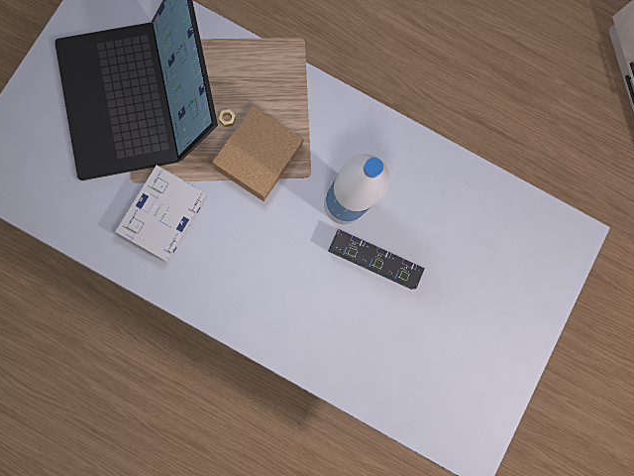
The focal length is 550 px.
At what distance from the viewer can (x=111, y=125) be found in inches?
45.39

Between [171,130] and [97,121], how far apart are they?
15.9cm

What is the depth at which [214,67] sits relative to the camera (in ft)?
3.960

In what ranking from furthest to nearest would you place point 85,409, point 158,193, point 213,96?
1. point 85,409
2. point 213,96
3. point 158,193

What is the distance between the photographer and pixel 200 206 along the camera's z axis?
115.4 centimetres

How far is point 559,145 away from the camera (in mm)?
1939

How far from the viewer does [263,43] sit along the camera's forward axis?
122.7 centimetres

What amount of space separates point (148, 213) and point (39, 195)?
24.1cm

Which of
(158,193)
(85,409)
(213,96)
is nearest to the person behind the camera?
(158,193)

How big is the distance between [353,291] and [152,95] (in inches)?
23.69

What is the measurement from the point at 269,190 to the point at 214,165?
5.02 inches

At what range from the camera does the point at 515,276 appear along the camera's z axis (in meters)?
1.217

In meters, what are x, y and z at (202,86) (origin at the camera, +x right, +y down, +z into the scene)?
(-0.215, -0.283, 1.019)

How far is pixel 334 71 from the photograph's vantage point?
74.36 inches

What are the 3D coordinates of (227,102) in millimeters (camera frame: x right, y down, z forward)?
(-198, -297, 1199)

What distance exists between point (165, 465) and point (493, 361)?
105.2cm

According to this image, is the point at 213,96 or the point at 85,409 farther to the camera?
the point at 85,409

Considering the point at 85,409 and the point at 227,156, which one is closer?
the point at 227,156

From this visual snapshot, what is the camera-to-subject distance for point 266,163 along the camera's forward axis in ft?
3.730

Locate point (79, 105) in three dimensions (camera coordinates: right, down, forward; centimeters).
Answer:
(-50.9, -28.4, 115.1)

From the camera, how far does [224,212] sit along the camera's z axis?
116.6 cm

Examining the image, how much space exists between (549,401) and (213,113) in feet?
4.736
